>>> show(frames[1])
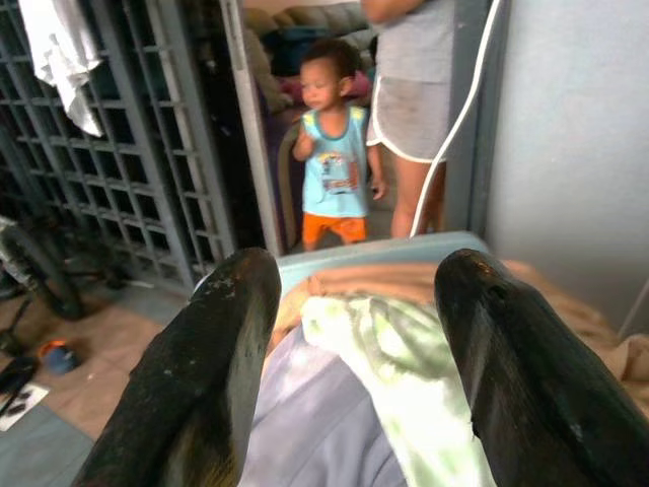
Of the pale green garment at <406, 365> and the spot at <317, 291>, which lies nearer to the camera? the pale green garment at <406, 365>
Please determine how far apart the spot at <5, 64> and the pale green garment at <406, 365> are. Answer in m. around 1.65 m
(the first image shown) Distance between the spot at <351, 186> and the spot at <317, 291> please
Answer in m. around 0.98 m
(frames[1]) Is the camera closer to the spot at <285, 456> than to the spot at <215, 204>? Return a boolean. true
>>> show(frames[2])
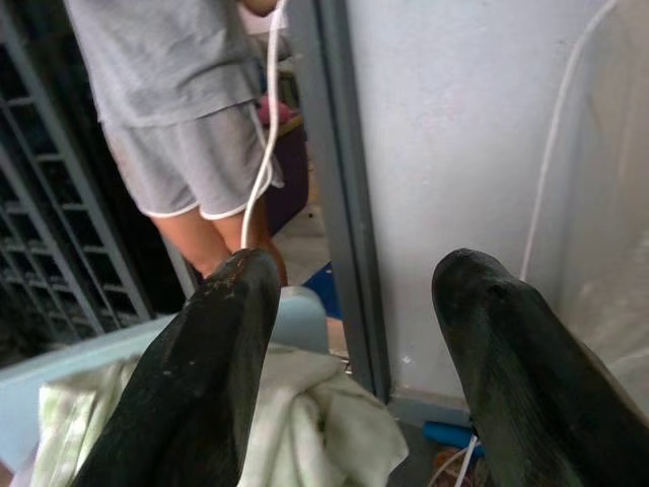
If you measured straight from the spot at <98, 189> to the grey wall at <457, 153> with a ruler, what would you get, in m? around 0.90 m
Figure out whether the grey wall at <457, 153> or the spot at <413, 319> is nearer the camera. the grey wall at <457, 153>
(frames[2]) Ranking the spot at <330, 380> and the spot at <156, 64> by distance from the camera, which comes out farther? the spot at <156, 64>
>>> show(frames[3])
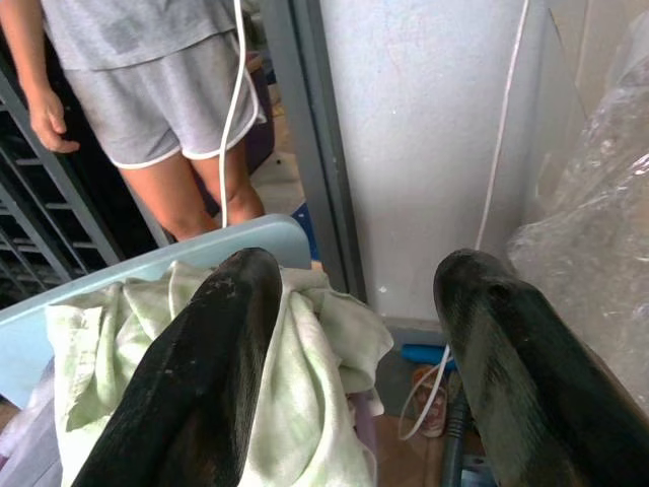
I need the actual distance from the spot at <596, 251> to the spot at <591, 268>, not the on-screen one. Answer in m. around 0.01 m
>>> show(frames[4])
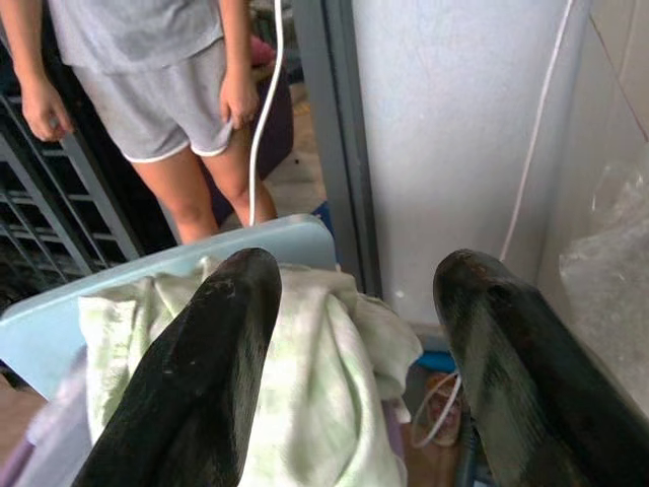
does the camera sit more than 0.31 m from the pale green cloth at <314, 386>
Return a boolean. false
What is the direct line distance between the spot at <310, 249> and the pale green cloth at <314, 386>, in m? around 0.25 m
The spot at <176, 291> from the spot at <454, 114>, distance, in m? around 0.59 m
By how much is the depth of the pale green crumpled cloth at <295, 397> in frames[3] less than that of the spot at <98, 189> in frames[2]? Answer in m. 0.85 m
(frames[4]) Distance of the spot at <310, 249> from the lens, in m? around 0.47 m
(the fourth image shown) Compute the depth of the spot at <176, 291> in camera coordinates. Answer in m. around 0.29 m
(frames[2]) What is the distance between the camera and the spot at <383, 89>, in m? around 0.68 m
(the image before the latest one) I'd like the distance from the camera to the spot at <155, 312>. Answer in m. around 0.28 m
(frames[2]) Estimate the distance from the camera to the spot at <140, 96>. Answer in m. around 0.78 m
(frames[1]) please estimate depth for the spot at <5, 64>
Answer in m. around 1.33 m
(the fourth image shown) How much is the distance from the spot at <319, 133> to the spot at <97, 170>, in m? around 0.67 m
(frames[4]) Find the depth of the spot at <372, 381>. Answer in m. around 0.23 m
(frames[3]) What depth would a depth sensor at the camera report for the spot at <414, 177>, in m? around 0.81 m
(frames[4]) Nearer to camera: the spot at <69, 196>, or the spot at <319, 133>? the spot at <319, 133>
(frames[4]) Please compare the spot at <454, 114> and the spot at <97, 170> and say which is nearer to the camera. the spot at <454, 114>
